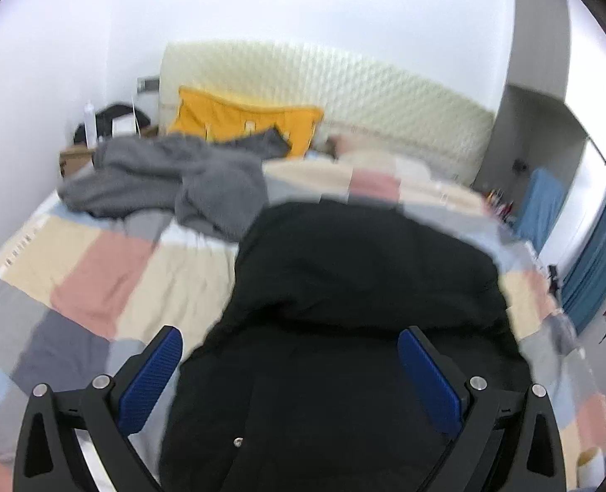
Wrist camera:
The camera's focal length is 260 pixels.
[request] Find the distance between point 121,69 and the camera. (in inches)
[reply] 34.3 in
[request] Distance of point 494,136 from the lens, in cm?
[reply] 103.6 cm
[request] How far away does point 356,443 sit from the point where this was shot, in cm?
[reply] 17.5 cm
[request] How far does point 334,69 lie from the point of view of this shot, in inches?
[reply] 36.4 in
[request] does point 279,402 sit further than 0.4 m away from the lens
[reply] no
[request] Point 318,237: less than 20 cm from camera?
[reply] no
